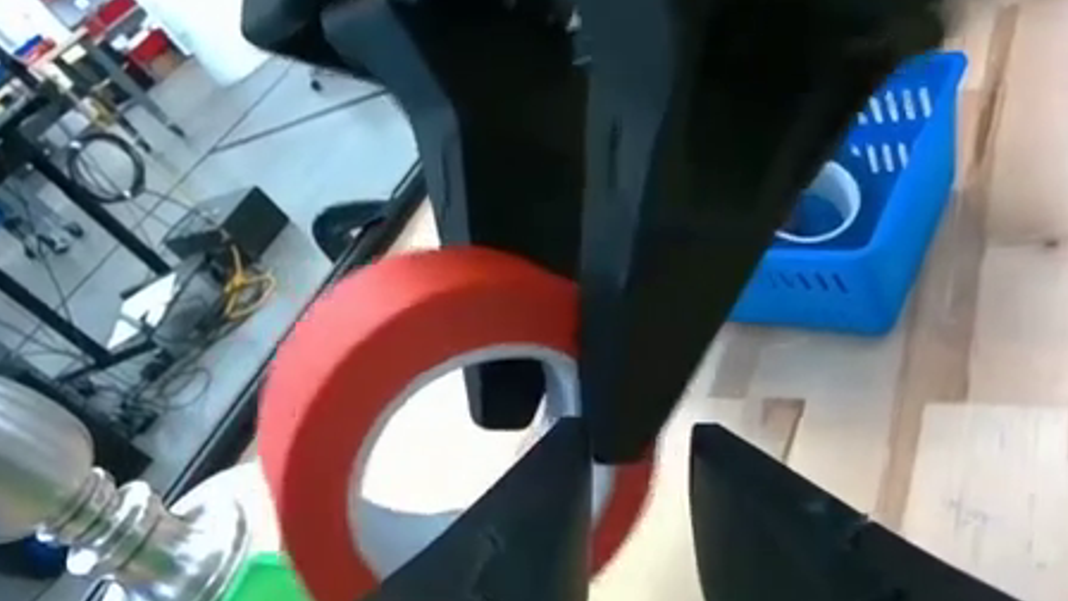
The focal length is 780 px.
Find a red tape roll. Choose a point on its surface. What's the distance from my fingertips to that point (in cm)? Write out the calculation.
Where the fingertips would meet: at (640, 454), depth ≈ 11.0 cm
Red tape roll: at (437, 304), depth ≈ 10.0 cm
Ahead = object depth - fingertip depth = 10.0 - 11.0 = -1.0 cm
Right of the fingertips ≈ -2.7 cm
Down from the fingertips ≈ -2.1 cm
Distance = sqrt(ahead^2 + right^2 + down^2) = sqrt((-1.0)^2 + (-2.7)^2 + (-2.1)^2) = 3.6 cm
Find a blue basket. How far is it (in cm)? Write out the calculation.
Pixel: (826, 287)
Opposite edges: (807, 327), (964, 71)
Size in the image = sqrt((964 - 807)^2 + (327 - 71)^2) = 300 px
Real size ≈ 11.3 cm
Distance from the camera = focal length * real size / size in the image = 780 * 11.3 / 300 = 29.4 cm
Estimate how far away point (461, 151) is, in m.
0.13
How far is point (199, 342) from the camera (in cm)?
250.8
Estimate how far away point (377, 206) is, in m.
0.61
